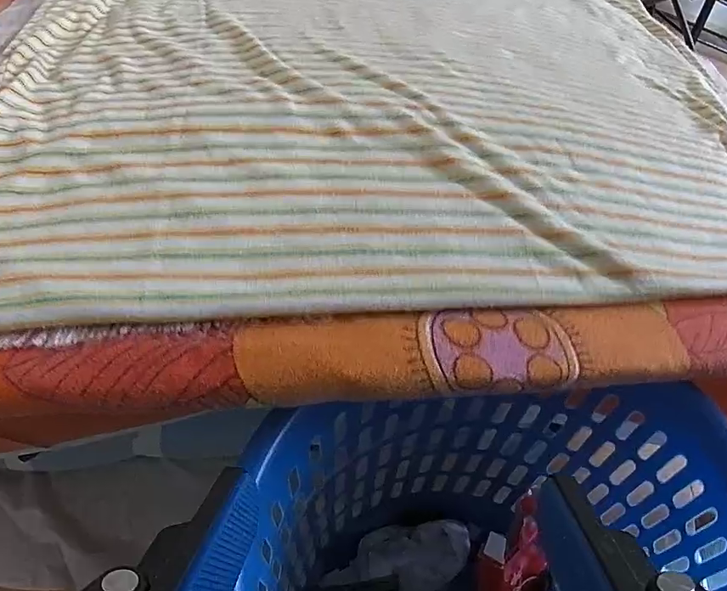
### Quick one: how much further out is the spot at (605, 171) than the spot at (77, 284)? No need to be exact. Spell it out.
eight centimetres

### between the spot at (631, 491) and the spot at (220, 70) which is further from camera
the spot at (631, 491)

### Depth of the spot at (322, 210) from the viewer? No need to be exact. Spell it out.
eighteen centimetres

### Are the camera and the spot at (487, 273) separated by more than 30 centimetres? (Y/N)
N

